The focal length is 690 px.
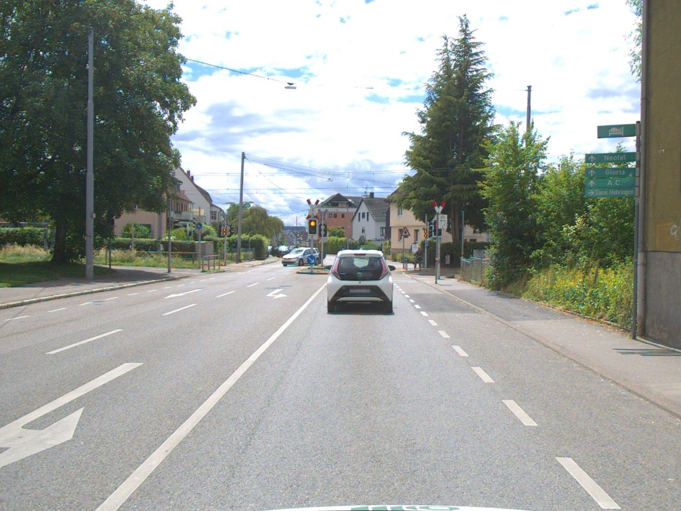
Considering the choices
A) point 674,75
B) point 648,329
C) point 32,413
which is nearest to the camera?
point 32,413

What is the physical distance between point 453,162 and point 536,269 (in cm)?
3076

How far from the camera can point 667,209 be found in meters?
10.7

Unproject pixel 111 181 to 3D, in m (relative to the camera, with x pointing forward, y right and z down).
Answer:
(32.26, -10.58, -3.26)

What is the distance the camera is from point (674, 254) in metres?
10.5

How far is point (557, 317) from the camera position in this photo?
49.0ft

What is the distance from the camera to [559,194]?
1992cm

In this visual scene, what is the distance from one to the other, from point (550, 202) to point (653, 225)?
10.5m

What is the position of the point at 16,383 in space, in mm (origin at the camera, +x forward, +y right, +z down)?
(7937, -3654, 1374)

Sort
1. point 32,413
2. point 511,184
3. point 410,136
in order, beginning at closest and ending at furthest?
point 32,413, point 511,184, point 410,136

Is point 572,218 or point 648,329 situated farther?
point 572,218

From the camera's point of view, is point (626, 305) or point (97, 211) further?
point (97, 211)

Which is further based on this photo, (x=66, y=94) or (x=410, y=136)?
(x=410, y=136)

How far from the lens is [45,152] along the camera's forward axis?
3433cm

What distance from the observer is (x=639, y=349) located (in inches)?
401

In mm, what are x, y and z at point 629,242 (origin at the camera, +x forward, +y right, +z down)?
(18784, 8029, -329)

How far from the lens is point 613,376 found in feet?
27.2

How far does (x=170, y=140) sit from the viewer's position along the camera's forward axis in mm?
40066

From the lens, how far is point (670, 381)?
7879 millimetres

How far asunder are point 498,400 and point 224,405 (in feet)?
9.07

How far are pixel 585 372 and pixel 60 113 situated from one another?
2578 centimetres

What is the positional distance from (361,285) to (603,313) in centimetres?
541

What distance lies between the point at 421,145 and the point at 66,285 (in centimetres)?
3860
